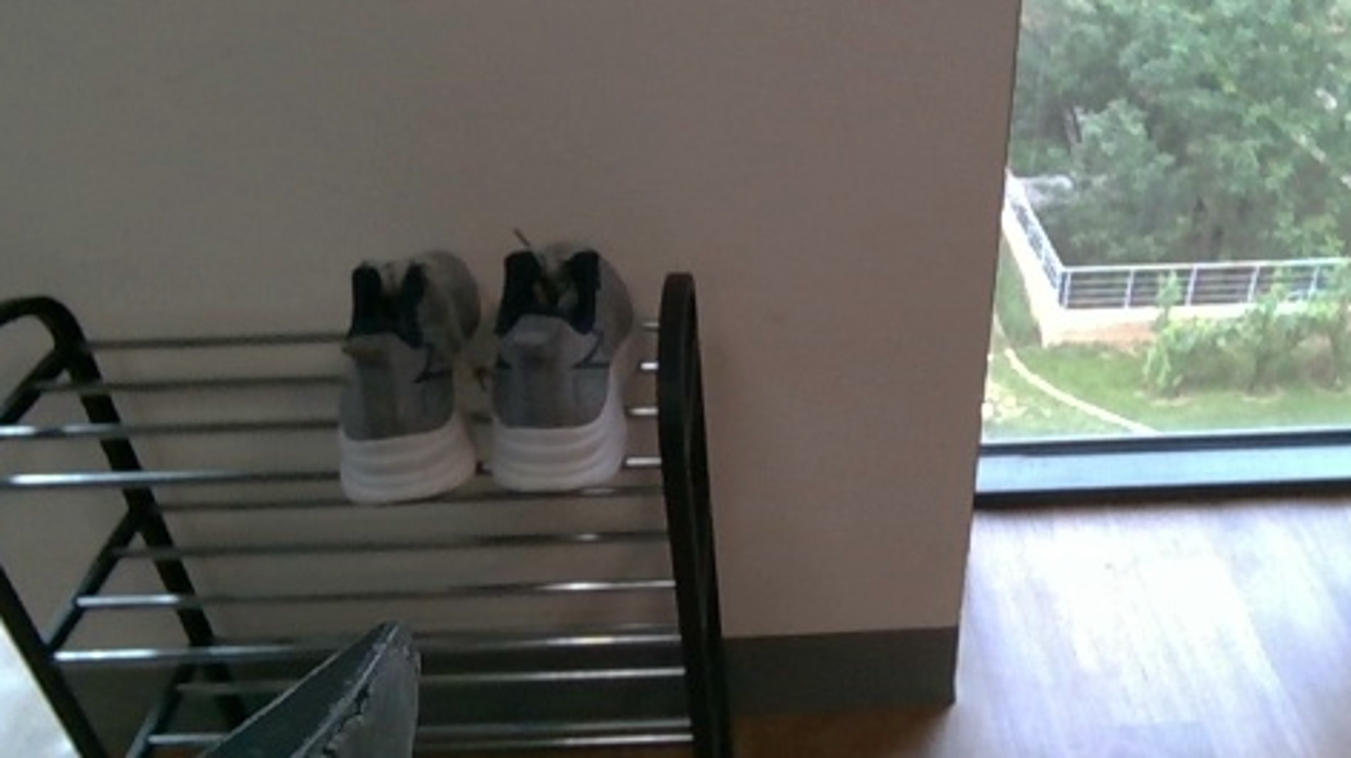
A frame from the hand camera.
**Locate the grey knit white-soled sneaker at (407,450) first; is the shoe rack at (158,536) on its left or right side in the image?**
left

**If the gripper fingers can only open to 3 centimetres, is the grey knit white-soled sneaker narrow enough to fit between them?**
no

